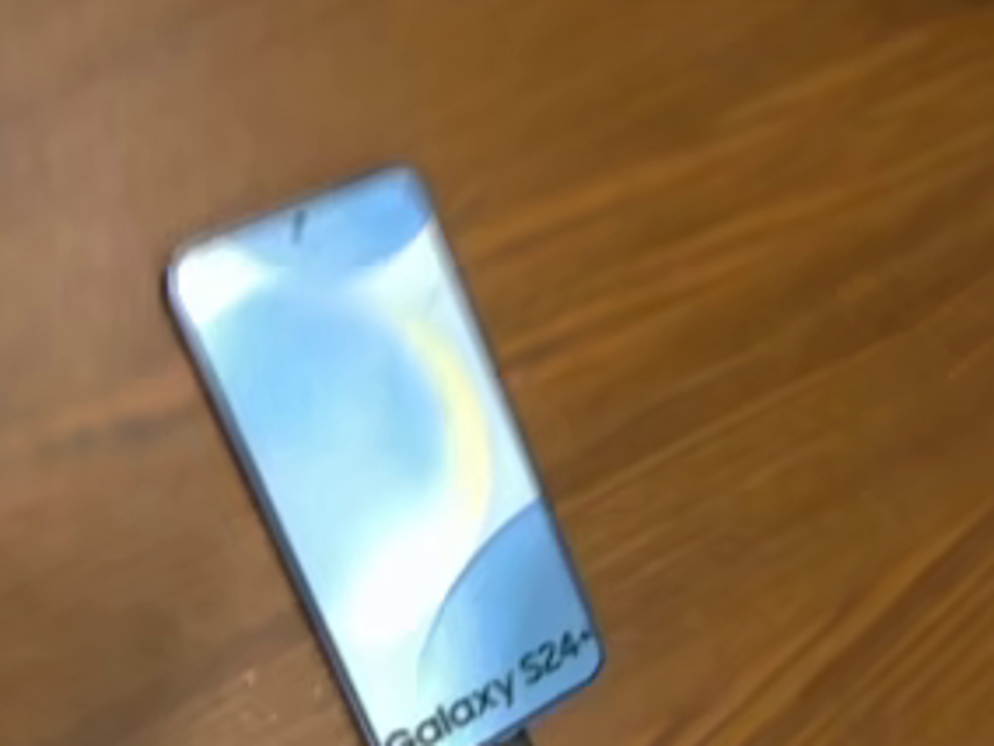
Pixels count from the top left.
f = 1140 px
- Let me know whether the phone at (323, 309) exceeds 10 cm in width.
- No.
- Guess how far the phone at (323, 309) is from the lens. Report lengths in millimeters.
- 296 mm.
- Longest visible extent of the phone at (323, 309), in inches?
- 6.1 in.
